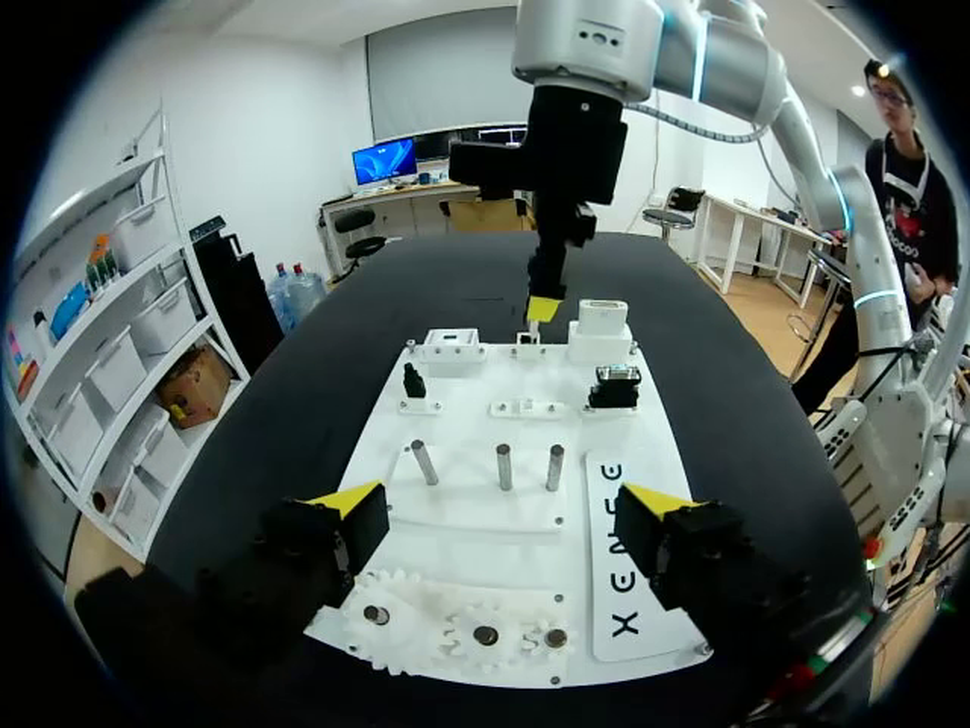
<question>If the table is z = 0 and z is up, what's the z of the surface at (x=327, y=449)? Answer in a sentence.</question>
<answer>It's 0.0 cm up.</answer>
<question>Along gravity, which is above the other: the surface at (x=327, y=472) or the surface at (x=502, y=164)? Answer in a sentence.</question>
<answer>It's the surface at (x=502, y=164).</answer>
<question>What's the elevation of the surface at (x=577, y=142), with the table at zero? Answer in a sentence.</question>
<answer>Its height is 20.4 cm.</answer>
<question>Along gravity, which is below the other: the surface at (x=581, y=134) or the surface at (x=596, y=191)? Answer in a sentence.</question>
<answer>It's the surface at (x=596, y=191).</answer>
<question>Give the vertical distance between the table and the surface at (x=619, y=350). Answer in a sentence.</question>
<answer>It's 2.2 cm up.</answer>
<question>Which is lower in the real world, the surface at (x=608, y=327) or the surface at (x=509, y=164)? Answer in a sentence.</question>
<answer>It's the surface at (x=608, y=327).</answer>
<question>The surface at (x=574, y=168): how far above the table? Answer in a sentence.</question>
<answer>It's 18.6 cm up.</answer>
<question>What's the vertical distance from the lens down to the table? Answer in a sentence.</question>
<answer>It's 19.5 cm up.</answer>
